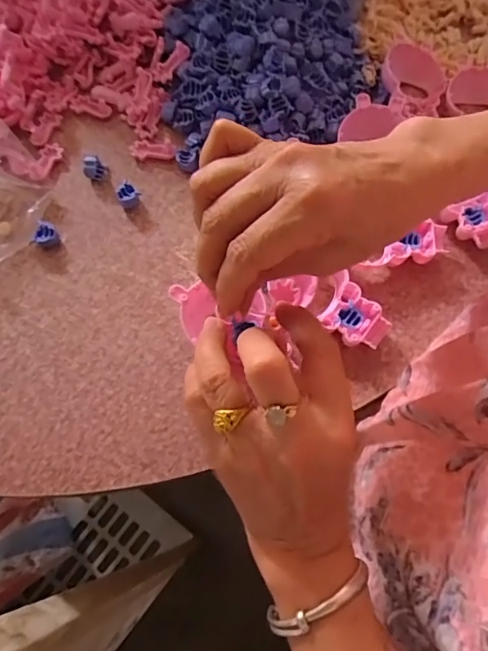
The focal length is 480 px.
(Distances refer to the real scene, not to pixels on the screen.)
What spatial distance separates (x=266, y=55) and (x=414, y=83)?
14.7 cm

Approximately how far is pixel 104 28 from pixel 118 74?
2.22 inches

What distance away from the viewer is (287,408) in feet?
0.689

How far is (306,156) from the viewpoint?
212 millimetres

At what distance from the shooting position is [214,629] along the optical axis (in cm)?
98.8

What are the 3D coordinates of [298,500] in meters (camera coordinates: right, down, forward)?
(0.027, 0.087, 0.237)

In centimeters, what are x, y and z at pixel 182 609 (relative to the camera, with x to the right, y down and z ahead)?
(-12.5, 58.1, 97.6)

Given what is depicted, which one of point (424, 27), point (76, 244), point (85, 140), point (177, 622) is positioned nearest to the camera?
point (76, 244)

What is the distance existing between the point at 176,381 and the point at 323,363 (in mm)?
144

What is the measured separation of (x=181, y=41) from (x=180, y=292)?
0.262 metres

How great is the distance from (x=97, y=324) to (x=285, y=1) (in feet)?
1.137

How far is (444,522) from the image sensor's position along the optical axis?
0.262 m

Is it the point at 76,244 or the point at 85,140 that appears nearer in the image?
the point at 76,244

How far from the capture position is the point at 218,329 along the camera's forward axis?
10.19 inches

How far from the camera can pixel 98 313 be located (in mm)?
370

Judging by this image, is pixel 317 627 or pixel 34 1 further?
pixel 34 1

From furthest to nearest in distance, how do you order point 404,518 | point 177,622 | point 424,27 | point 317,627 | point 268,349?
point 177,622, point 424,27, point 404,518, point 317,627, point 268,349

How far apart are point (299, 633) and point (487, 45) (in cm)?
53.0

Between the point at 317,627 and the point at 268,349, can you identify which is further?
the point at 317,627

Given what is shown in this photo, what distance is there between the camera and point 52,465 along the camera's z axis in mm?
326

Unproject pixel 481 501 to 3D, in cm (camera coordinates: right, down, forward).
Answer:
(11.6, 8.6, 23.4)

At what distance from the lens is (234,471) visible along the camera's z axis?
0.237m

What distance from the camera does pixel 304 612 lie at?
239 mm
